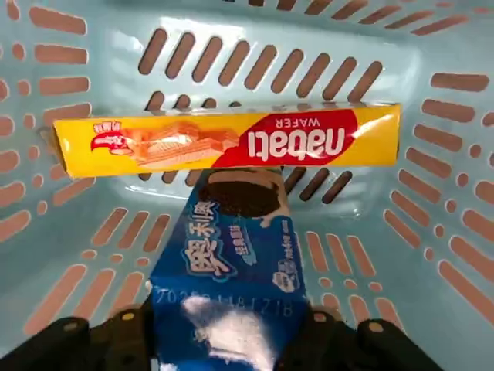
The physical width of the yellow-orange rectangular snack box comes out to 3.0 centimetres.
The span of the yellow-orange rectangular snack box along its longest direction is 19.1 centimetres.
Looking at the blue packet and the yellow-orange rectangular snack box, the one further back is the yellow-orange rectangular snack box.
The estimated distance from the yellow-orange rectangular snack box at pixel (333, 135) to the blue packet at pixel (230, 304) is 10.7 centimetres.
